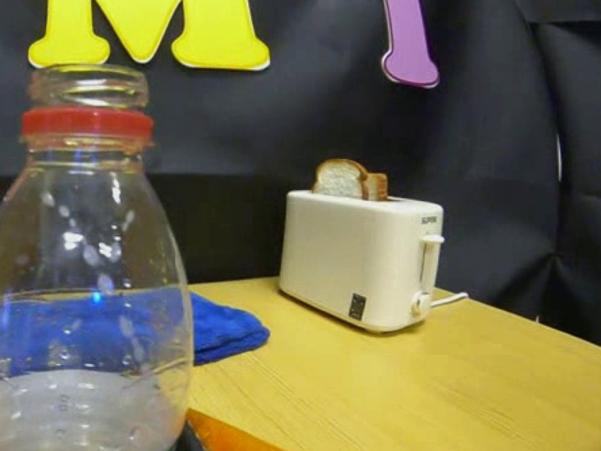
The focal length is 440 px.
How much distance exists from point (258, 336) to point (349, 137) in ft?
1.29

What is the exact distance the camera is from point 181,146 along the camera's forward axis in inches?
20.24

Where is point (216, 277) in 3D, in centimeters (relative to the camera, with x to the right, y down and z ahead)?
(-11.5, 8.1, 58.5)

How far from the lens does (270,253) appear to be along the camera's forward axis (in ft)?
2.05

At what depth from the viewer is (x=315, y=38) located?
24.41 inches

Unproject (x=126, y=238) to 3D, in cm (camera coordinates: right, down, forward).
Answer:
(-3.9, 0.3, 9.2)

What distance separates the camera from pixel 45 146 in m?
0.09

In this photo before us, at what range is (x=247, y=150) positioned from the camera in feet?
1.86

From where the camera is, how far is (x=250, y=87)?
0.57 m

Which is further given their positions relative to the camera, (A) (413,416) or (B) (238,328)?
(B) (238,328)

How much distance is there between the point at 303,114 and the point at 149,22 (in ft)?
0.83

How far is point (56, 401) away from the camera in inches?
3.04

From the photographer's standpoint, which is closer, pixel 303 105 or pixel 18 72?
pixel 18 72

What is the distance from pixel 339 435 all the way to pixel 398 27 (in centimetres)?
68.3

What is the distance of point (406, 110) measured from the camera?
0.72 m

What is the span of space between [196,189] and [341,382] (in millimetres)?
320

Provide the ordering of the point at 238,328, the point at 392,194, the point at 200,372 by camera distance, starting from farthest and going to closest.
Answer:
the point at 392,194 → the point at 238,328 → the point at 200,372

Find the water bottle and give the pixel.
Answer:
(75, 345)
